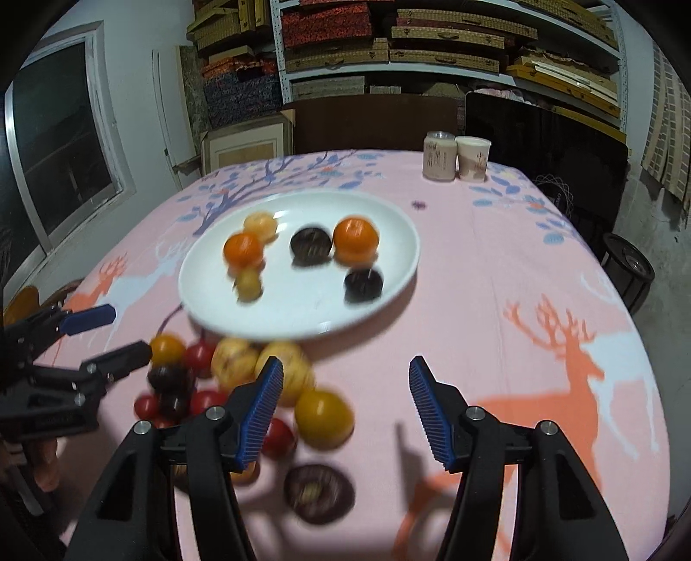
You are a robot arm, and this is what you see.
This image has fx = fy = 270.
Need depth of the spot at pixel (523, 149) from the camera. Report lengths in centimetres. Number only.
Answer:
88.4
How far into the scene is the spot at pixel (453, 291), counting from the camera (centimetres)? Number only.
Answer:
24.1
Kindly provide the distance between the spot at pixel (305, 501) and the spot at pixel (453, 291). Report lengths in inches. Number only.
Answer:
8.4
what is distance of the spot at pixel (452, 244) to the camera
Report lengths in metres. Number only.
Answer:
0.298
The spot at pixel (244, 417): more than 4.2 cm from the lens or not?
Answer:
yes
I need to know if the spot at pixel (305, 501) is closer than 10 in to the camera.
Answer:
yes
